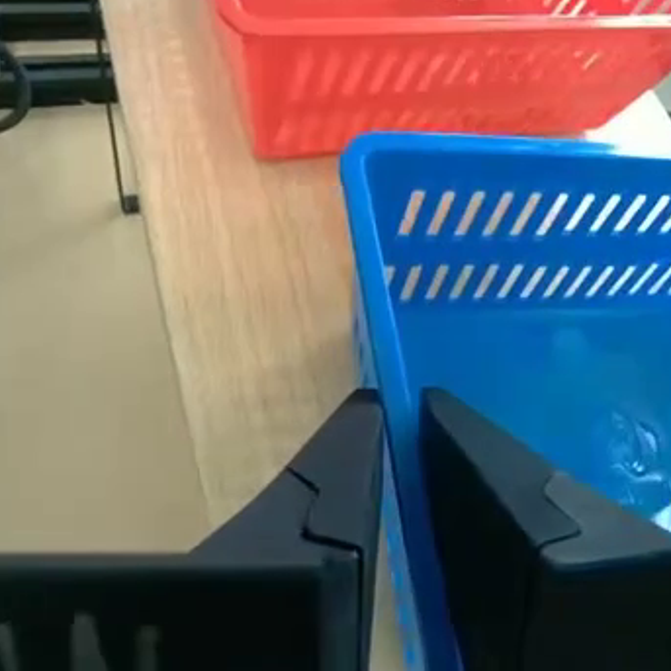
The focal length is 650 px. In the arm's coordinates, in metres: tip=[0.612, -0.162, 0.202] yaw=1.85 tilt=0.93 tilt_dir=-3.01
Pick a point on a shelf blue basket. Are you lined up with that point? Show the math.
Shelf blue basket: at (670, 360)
Spot straight below the gripper: (293, 599)
Offset right in the image ≈ 0.090 m
Offset up in the image ≈ 0.047 m
Image right, in the arm's axes = (cos(yaw), sin(yaw)) = (cos(1.85), sin(1.85)) = (-0.276, 0.961)
Image up, in the arm's axes = (-sin(yaw), cos(yaw)) = (-0.961, -0.276)
Move = offset right · image right + offset up · image up = 0.090 · (-0.276, 0.961) + 0.047 · (-0.961, -0.276) = (-0.070, 0.074) m
Target = tip + move = (0.612, -0.162) + (-0.070, 0.074) = (0.542, -0.088) m
Length of the move = √((-0.070)² + 0.074²) = 0.102 m
Lined up (within 0.02 m)? 0.102 ≥ 0.02, so no
